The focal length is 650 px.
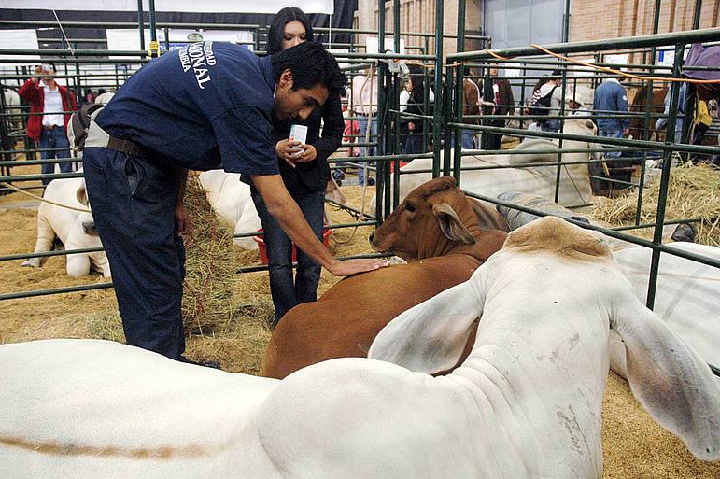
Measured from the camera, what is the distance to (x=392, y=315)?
258 centimetres

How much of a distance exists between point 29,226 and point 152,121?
568 centimetres

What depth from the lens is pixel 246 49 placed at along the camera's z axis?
2.87 m

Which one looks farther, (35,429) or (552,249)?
(552,249)

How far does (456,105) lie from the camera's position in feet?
14.0

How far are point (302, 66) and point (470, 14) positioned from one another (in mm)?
19368

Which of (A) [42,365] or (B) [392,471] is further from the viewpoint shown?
(A) [42,365]

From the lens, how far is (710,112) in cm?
747

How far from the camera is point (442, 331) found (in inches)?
67.3

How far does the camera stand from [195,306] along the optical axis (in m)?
4.25

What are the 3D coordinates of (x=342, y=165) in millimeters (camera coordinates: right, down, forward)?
(-296, -1232, 10807)

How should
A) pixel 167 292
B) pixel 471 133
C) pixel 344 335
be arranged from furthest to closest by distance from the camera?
1. pixel 471 133
2. pixel 167 292
3. pixel 344 335

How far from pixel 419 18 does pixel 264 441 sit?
22.8 meters

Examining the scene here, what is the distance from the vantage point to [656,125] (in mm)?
9880

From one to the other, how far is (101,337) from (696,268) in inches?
136

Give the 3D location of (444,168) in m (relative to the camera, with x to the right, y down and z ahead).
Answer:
(0.59, -0.49, 4.48)

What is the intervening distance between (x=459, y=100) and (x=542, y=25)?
15354mm

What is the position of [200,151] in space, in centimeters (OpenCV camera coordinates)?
(-68, -38, 277)

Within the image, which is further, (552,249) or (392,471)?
(552,249)

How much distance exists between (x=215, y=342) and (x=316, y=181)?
1.28 m

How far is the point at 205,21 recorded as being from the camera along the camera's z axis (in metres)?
19.0

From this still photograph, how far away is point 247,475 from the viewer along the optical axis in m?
1.19

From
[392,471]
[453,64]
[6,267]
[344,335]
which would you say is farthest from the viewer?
[6,267]
